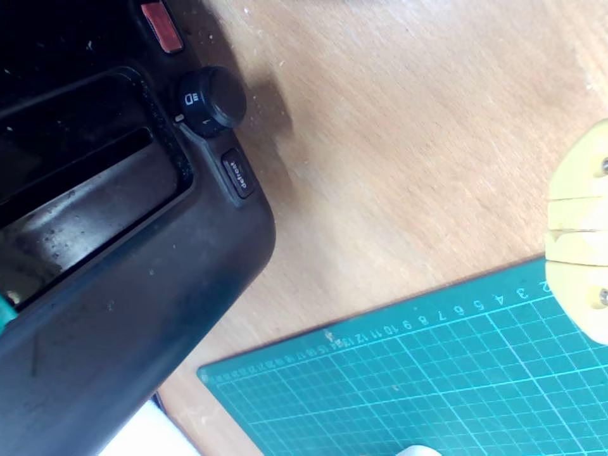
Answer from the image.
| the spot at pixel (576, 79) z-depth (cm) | 23 |
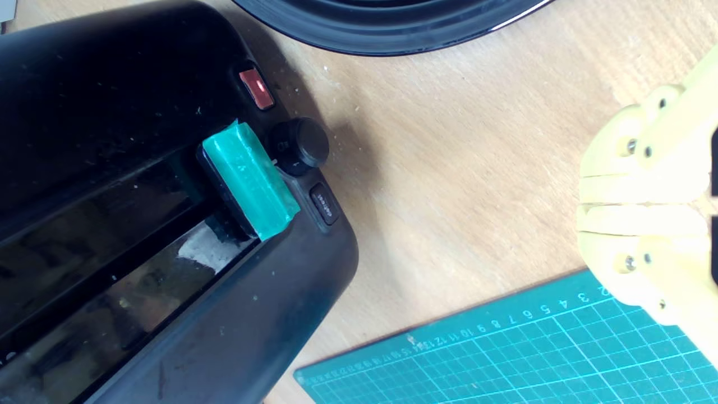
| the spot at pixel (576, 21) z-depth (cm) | 22 |
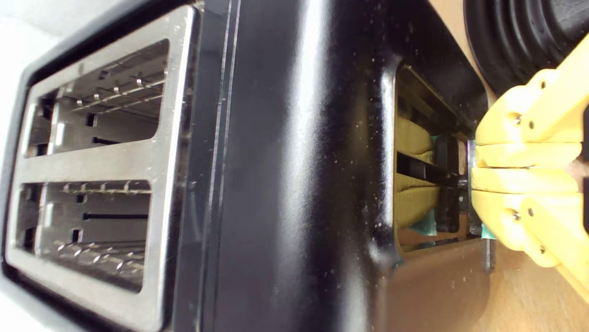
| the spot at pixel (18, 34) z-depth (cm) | 48 |
